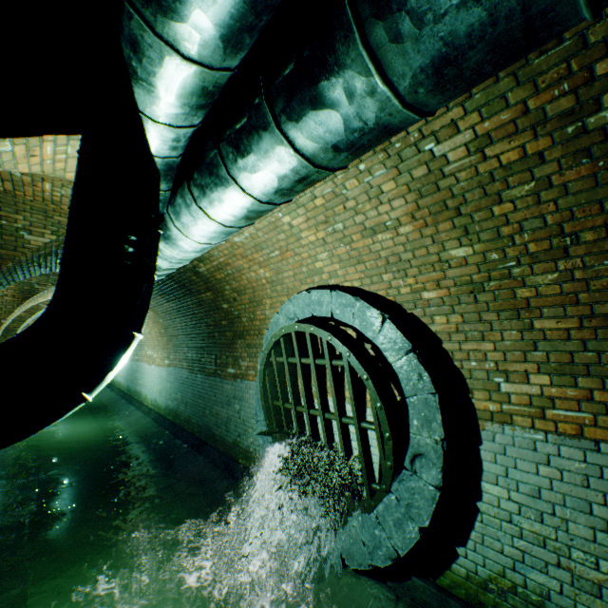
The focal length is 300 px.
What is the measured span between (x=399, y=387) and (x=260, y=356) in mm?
2819

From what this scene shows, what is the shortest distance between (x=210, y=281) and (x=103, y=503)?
186 inches

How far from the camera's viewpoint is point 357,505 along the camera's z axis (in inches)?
146

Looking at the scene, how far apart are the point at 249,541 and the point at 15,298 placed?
8.93 metres

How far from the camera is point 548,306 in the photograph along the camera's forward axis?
8.15 ft

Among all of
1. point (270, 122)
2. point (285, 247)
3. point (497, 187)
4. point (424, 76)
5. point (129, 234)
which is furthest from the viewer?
point (285, 247)

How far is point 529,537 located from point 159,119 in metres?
4.10

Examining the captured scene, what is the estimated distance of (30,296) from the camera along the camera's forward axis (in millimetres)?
8516

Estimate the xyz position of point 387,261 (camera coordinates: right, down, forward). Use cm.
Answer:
(93, -47, 340)

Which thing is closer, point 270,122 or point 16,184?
point 270,122

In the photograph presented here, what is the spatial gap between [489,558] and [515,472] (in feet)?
2.73

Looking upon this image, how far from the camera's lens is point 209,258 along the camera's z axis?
5613mm

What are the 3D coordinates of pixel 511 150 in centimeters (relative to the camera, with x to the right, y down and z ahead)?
(148, -109, 217)

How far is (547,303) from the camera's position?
2484 mm

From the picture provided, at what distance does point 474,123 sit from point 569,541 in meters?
3.22

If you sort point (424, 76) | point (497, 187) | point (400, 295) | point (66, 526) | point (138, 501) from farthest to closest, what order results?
point (138, 501) → point (66, 526) → point (400, 295) → point (497, 187) → point (424, 76)

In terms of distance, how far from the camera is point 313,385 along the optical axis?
15.6ft

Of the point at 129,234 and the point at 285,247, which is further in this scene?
the point at 285,247

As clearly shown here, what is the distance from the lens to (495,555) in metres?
2.70

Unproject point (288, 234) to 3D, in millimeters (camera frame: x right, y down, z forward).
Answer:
(-208, -927, 4035)

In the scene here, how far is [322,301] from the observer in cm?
411

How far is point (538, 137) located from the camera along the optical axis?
204cm

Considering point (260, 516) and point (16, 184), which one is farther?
point (260, 516)
